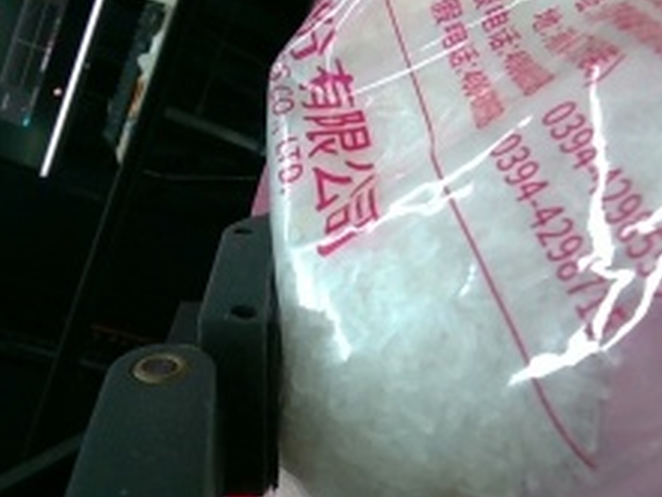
From where the picture was taken, the spot at pixel (16, 34) is about 159 cm away.
The range from the camera to the spot at pixel (205, 190) is 170 cm.
The photo places the spot at pixel (145, 205) at a depth of 167 cm.
The estimated distance from the spot at pixel (205, 190) to the spot at pixel (235, 55) is 43 cm.
Comparing how far the spot at pixel (43, 157) and the spot at pixel (232, 7) are from the camera, the farther is the spot at pixel (232, 7).
By my estimate, the spot at pixel (235, 55) is 185 cm from the camera.
